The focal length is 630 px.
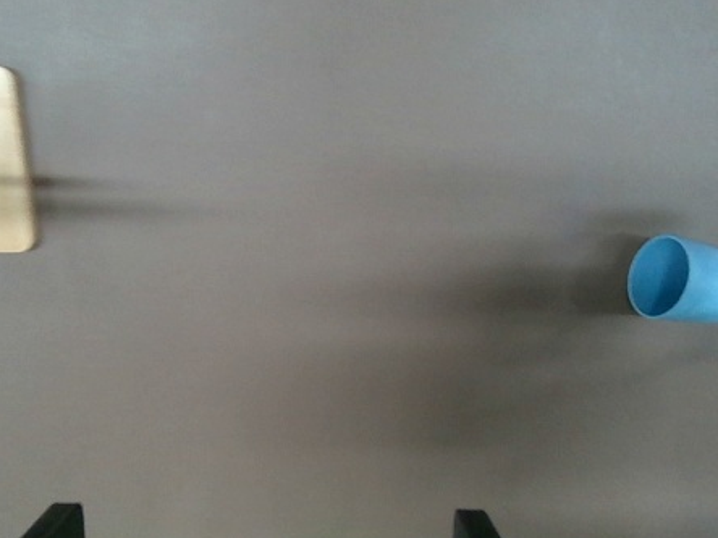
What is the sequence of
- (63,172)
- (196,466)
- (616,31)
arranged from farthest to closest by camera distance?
1. (196,466)
2. (616,31)
3. (63,172)

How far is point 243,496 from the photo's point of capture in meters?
0.651

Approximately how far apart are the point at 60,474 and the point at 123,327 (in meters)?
0.182

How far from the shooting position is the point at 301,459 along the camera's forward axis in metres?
0.649

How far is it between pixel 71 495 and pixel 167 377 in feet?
0.571

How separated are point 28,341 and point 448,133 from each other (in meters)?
0.442

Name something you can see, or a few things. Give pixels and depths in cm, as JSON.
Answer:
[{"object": "cup", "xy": [699, 280], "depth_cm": 57.0}]

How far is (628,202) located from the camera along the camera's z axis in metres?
0.623

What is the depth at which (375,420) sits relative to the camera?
648mm

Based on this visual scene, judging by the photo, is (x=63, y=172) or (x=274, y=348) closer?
(x=63, y=172)

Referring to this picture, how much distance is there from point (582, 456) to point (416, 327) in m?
0.248

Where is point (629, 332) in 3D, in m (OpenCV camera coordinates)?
(0.276, 0.066, 0.661)

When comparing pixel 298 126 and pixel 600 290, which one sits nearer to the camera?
pixel 298 126

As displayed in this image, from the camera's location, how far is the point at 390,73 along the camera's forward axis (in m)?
0.560

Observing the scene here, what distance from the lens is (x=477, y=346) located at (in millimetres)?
641

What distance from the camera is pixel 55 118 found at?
1.737 ft

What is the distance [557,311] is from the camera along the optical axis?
643 mm

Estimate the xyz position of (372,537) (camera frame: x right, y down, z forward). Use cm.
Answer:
(1.5, 30.1, 68.6)
